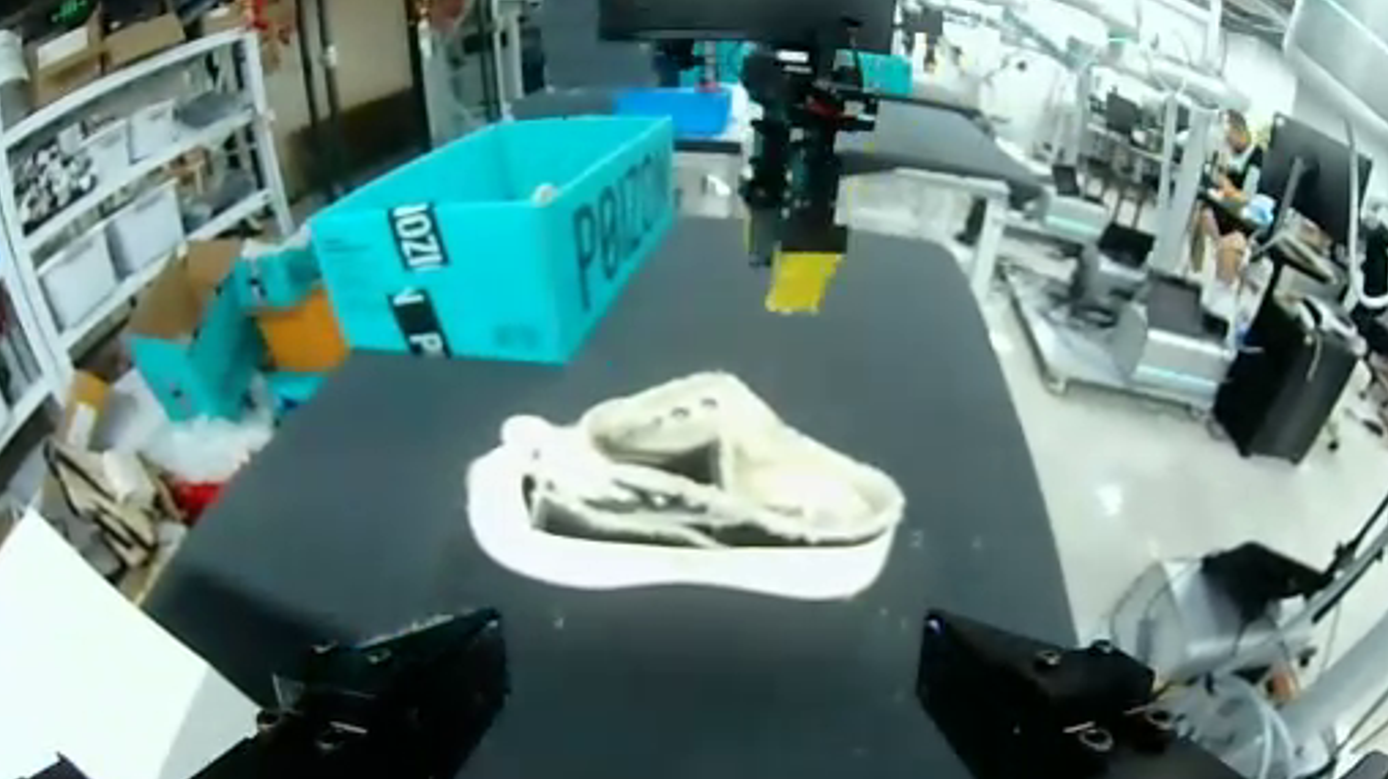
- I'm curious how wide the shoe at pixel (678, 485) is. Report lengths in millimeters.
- 121 millimeters.
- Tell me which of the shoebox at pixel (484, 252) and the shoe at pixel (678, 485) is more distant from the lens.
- The shoebox.
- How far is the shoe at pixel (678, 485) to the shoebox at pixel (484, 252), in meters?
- 0.31 meters.
